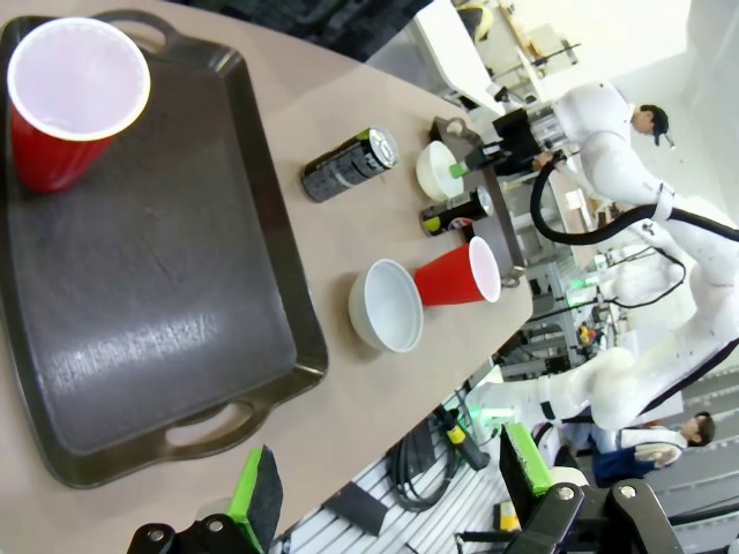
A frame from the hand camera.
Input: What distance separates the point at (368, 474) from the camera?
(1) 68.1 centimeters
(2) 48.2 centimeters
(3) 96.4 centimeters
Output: 1
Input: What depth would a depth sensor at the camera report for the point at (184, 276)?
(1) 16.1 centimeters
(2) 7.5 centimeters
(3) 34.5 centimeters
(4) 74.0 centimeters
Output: 3
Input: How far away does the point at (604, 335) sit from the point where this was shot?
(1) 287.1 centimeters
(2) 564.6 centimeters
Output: 1
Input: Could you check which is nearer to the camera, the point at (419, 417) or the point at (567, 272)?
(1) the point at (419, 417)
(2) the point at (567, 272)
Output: 1
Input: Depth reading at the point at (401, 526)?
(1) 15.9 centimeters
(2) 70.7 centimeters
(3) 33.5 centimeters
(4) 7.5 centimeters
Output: 2
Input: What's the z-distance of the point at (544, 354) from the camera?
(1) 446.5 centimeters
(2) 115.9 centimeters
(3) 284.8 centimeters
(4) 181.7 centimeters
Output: 3
